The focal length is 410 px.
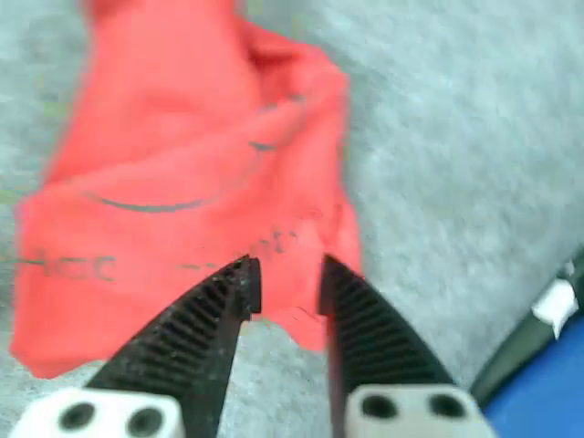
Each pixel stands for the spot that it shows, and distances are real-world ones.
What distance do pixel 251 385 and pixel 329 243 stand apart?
116 mm

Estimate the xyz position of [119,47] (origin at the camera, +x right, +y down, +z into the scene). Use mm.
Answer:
(-74, -74, 186)

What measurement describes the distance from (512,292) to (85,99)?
24.4cm

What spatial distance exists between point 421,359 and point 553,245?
6.95 inches

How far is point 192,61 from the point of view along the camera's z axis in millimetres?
185

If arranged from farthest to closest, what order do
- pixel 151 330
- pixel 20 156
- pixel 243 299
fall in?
pixel 20 156 → pixel 243 299 → pixel 151 330

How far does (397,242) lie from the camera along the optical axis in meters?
0.223

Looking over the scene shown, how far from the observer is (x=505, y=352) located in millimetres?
243

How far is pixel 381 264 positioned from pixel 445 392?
15.3 centimetres

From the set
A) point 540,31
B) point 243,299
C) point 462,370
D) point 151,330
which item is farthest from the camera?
point 462,370

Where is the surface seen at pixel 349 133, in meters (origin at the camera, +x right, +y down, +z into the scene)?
(0.031, -0.039, 0.205)

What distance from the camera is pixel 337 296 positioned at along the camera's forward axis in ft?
0.366

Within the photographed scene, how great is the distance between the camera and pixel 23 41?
0.194 meters

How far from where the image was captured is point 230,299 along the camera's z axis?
112mm

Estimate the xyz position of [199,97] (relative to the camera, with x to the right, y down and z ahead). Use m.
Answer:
(-0.039, -0.052, 0.186)

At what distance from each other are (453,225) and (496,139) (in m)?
0.048

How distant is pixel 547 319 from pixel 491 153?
9.8 cm

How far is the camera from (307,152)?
19.4 centimetres

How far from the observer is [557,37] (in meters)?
0.188

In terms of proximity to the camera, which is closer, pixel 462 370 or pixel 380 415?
pixel 380 415

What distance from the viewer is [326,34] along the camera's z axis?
18.9 centimetres

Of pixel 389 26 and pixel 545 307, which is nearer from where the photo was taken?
pixel 389 26

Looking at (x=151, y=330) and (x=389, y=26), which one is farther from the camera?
(x=389, y=26)
